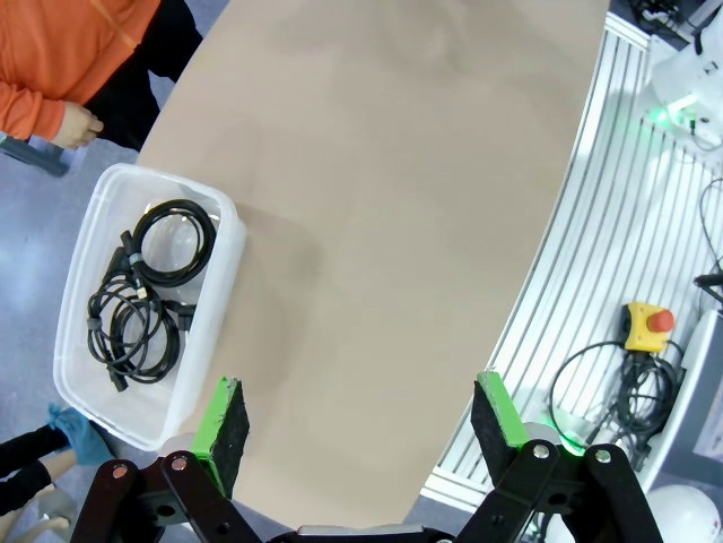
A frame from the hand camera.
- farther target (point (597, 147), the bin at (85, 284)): point (597, 147)
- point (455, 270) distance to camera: 52 cm
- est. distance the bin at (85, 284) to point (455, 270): 50 cm
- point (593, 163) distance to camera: 64 cm
